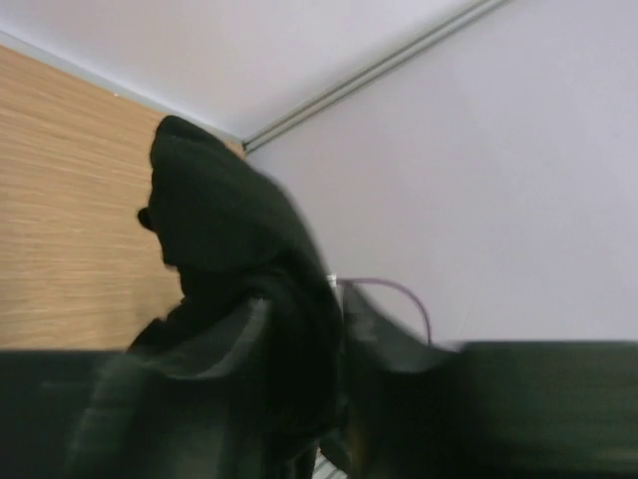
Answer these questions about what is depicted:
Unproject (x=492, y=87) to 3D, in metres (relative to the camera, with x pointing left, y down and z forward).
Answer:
(-0.321, -0.286, 0.720)

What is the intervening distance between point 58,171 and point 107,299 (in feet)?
0.598

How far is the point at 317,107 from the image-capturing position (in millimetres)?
894

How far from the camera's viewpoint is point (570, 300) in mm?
636

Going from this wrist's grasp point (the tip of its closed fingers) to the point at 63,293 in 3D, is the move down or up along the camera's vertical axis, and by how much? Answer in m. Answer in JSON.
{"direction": "down", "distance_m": 0.044}

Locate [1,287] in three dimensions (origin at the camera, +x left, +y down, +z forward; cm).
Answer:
(33.8, 4.9, 41.1)

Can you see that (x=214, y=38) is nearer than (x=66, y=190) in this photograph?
No

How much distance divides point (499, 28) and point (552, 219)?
368 millimetres

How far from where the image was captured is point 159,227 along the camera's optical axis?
14.7cm

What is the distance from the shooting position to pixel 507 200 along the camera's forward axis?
695 mm

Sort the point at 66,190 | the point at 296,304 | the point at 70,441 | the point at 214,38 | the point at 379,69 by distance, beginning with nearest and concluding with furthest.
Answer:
the point at 70,441, the point at 296,304, the point at 66,190, the point at 214,38, the point at 379,69

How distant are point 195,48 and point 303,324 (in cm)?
66.7

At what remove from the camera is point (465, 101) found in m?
0.744

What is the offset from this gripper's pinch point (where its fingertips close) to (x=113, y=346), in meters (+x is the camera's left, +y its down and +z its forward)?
(0.259, 0.115, 0.342)

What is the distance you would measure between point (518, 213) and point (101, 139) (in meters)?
0.697

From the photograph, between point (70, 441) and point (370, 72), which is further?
point (370, 72)

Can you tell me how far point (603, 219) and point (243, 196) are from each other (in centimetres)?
68.2

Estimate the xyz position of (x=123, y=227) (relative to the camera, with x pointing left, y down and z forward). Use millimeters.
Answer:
(288, -21, 569)

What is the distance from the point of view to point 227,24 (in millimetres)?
627

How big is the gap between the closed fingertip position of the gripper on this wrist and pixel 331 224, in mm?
721

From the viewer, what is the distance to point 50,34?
21.72 inches

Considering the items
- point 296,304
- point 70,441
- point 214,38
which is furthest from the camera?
point 214,38

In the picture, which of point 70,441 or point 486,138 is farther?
point 486,138

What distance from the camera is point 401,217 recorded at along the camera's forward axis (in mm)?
790

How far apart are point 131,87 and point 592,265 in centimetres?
83.5

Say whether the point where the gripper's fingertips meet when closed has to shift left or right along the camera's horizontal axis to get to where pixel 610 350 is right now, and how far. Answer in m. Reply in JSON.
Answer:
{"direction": "right", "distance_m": 0.029}

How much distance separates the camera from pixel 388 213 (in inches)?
31.64
